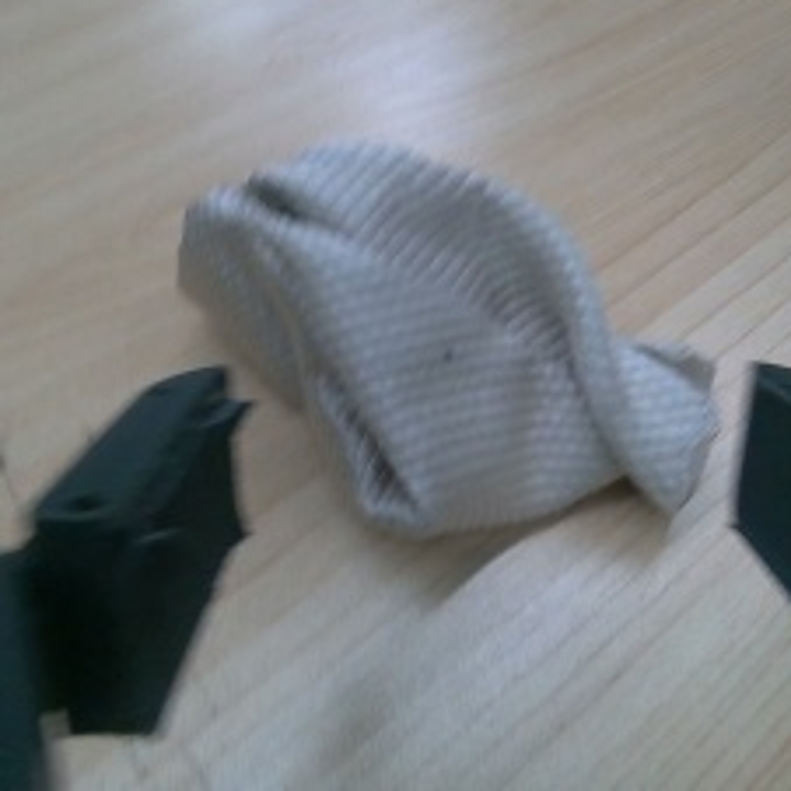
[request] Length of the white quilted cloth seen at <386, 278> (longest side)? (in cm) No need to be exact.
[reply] 10 cm.
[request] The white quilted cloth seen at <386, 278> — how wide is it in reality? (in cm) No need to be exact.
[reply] 7 cm.
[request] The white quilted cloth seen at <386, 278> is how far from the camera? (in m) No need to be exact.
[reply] 0.14 m.
